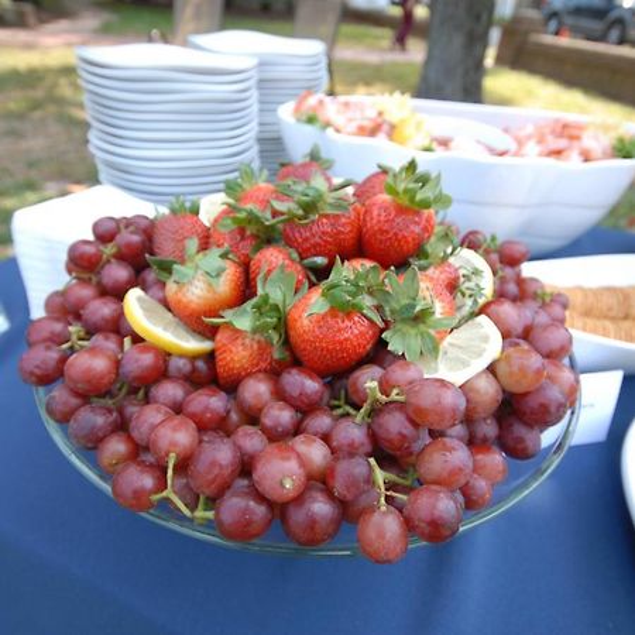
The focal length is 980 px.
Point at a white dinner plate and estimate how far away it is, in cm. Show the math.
Position in the image: (164, 58)
Endpoints: (75, 52), (256, 64)
Apparent size = √((256 − 75)² + (64 − 52)²) = 181 px
Real size ≈ 18.5 cm
Distance = focal length × real size / apparent size = 980 × 18.5 / 181 = 100.2 cm
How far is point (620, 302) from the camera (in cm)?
84.3
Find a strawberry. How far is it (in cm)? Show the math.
Position in the image: (256, 332)
Endpoints: (225, 387), (289, 271)
Apparent size = √((289 − 225)² + (387 − 271)²) = 132 px
Real size ≈ 8.4 cm
Distance = focal length × real size / apparent size = 980 × 8.4 / 132 = 62.4 cm
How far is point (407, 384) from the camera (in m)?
0.57
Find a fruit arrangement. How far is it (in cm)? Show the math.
Position in the image: (304, 360)
Endpoints: (28, 347), (570, 369)
Apparent size = √((570 − 28)² + (369 − 347)²) = 542 px
Real size ≈ 34.1 cm
Distance = focal length × real size / apparent size = 980 × 34.1 / 542 = 61.7 cm
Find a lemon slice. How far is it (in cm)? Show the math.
Position in the image: (162, 326)
Endpoints: (124, 299), (202, 354)
Apparent size = √((202 − 124)² + (354 − 299)²) = 95 px
Real size ≈ 6.3 cm
Distance = focal length × real size / apparent size = 980 × 6.3 / 95 = 65.0 cm
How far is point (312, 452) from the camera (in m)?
0.56
